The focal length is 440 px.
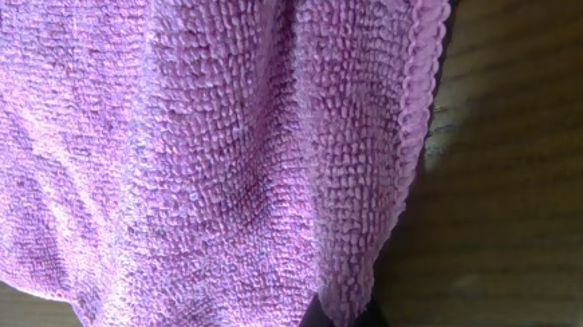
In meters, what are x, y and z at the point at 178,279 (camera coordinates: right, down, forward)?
(-0.028, 0.029, 0.114)

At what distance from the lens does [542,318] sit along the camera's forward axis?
0.07m

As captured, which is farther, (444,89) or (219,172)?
(219,172)

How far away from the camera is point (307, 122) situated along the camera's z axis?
84mm

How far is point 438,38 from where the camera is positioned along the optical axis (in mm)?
66

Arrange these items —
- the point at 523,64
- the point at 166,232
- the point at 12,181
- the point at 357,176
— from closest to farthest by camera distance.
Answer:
1. the point at 523,64
2. the point at 357,176
3. the point at 166,232
4. the point at 12,181

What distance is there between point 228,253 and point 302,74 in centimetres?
4.9

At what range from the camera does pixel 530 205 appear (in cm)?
6.6

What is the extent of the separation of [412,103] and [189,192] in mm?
53

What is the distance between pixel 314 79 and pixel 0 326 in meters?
0.25

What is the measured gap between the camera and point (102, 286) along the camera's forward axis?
0.14 metres

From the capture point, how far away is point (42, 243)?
0.16m

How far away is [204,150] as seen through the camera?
94mm

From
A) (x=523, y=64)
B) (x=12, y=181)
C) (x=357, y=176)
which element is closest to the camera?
(x=523, y=64)

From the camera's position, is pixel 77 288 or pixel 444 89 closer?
pixel 444 89

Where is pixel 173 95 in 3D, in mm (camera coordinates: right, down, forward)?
(-23, -14, 90)

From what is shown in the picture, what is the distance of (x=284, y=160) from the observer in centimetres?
9.4

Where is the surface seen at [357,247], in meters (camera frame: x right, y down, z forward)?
(0.013, 0.016, 0.083)

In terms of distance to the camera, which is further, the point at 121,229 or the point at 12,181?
the point at 12,181

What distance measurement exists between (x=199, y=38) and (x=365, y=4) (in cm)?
3.1

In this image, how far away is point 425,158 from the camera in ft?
0.24

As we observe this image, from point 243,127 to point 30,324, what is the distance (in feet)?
0.63

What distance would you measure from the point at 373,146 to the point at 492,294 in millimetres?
35
